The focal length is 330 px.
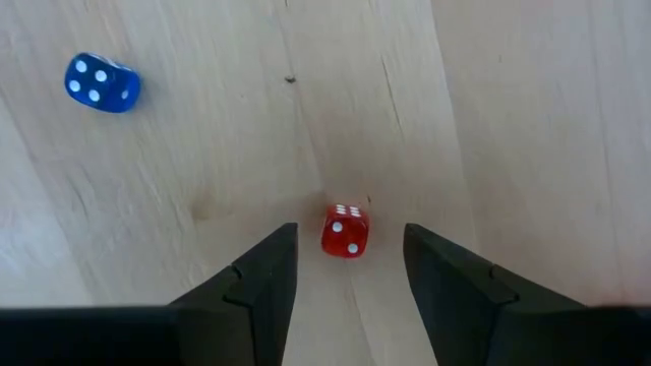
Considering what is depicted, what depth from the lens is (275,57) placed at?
0.098 meters

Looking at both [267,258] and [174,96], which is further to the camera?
[174,96]

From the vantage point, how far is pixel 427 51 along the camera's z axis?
0.319 ft

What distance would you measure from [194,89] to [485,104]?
0.089 metres

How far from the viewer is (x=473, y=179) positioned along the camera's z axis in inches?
4.14

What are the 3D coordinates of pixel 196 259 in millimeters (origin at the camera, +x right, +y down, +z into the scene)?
(-43, 26, 112)

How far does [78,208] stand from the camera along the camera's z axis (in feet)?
0.359

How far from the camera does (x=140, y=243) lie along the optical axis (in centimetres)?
11.1

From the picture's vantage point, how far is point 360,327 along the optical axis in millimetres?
117

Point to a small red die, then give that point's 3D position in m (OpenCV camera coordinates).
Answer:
[346,231], at (0.007, 0.015, 0.103)

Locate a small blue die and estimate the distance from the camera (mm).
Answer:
(102,82), 94 mm

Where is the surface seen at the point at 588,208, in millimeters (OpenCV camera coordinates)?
(87, 8, 106)

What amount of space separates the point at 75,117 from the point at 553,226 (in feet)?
0.518

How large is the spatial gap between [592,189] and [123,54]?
153 mm

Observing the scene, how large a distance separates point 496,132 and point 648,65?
0.154 feet

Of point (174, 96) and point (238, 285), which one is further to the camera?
point (174, 96)

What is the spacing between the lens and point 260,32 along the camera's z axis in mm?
97

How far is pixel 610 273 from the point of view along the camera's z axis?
0.352 ft
